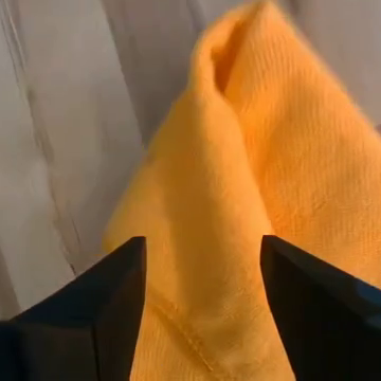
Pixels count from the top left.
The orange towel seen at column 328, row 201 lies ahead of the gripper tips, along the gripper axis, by 0.03 m.
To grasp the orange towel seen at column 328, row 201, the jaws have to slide right.
